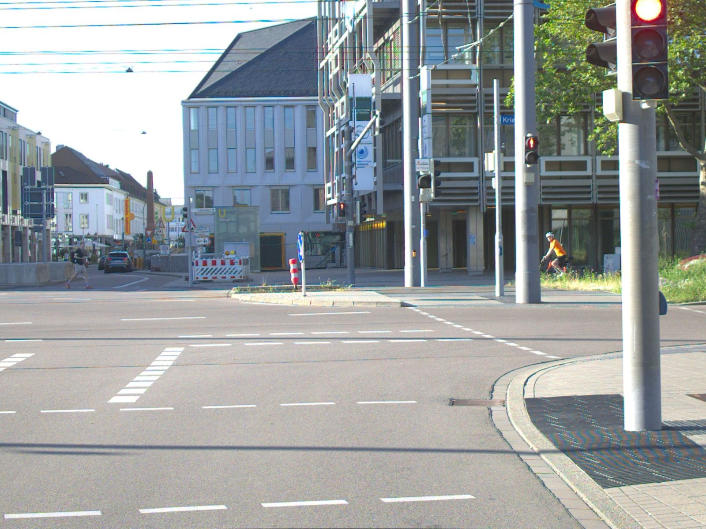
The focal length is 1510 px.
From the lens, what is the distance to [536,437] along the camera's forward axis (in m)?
11.4

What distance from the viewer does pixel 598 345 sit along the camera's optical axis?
20356 mm

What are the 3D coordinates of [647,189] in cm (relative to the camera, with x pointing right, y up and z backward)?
(1316, 333, -6762)

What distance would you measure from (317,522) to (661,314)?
19.3m

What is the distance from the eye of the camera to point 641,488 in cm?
895

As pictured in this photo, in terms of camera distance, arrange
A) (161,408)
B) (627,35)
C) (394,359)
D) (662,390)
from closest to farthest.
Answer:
(161,408), (662,390), (394,359), (627,35)

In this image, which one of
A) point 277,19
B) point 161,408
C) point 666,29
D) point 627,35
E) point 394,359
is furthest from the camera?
point 627,35

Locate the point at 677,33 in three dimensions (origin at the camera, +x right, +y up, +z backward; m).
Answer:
(12.39, 8.77, -57.85)

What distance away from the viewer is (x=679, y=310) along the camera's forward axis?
90.0 ft

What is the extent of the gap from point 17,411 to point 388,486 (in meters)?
4.86

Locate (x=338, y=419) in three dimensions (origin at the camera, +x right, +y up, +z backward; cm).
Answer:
(-12, -127, -1249)

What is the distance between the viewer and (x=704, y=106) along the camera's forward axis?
219 feet

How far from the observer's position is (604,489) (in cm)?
905

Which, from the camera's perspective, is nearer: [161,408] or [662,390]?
[161,408]

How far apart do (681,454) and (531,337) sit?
38.9 ft

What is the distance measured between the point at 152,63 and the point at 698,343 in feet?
63.8

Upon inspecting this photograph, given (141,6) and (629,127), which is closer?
(141,6)

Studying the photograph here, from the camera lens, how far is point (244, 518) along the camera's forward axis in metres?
8.16

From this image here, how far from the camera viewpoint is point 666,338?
2188cm

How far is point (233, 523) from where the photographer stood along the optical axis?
7943mm

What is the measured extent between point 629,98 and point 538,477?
59583 mm

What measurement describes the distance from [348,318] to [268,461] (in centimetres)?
1576

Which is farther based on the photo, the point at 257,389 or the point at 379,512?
the point at 257,389
